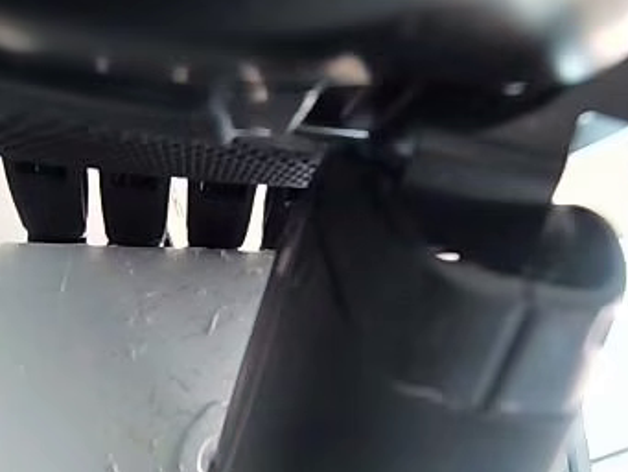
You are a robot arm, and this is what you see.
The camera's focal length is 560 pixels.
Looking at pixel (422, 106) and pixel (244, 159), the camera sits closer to pixel (422, 106).
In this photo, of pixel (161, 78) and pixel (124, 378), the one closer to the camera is pixel (161, 78).
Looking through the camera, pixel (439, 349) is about 0.053 m away.
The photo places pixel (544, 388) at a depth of 0.055 m.
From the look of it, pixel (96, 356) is 0.096 m from the camera.
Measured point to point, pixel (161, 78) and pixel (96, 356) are 0.064 m apart.
